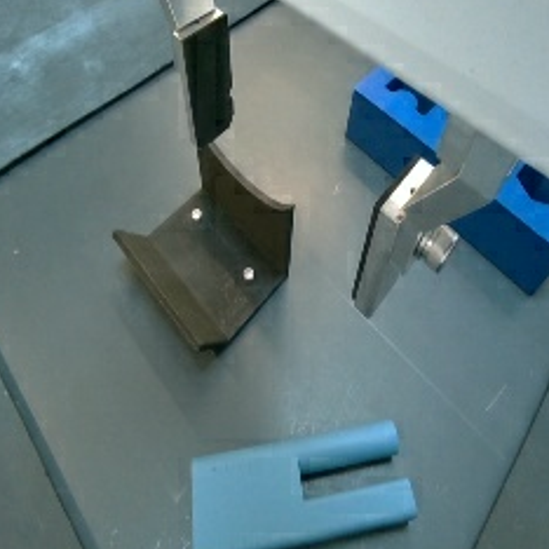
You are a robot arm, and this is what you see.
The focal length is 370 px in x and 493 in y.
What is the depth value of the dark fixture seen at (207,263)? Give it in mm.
344mm.

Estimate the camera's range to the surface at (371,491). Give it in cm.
It's 25.3cm away.

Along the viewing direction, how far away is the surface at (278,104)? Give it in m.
Roughly 0.457m.

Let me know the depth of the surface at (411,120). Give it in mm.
About 373mm.

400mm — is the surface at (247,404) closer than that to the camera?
yes

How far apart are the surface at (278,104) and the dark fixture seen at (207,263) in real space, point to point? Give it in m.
Close to 0.202m.

